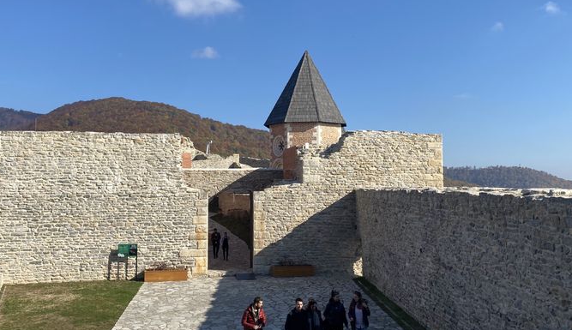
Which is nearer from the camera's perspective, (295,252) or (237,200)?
(295,252)

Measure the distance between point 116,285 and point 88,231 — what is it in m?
1.89

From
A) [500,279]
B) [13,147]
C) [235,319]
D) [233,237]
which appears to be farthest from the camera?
[233,237]

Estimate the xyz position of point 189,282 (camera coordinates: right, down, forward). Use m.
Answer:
(-2.92, 3.57, 13.91)

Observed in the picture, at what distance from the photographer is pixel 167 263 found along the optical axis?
1444 centimetres

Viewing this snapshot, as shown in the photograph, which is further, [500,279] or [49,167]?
[49,167]

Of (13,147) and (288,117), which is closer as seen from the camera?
(13,147)

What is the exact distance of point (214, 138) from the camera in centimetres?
7802

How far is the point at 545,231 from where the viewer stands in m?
5.88

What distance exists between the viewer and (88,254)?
552 inches

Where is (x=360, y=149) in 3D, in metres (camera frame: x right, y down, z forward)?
(2.51, -0.52, 15.67)

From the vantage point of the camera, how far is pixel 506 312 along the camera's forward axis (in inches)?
265

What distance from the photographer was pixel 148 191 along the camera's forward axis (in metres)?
14.4

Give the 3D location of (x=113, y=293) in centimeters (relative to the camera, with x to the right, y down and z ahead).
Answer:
(-477, 356, 1259)

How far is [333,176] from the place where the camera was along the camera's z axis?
51.0 ft

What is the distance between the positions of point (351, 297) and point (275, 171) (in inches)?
300

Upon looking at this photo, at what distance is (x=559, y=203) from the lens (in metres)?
5.65

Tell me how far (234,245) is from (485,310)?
13862mm

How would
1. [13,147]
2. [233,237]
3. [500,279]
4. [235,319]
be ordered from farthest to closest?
[233,237] → [13,147] → [235,319] → [500,279]

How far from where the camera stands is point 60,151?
1398 cm

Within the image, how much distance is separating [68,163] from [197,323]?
7078mm

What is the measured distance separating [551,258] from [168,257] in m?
11.3

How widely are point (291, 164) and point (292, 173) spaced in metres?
0.36
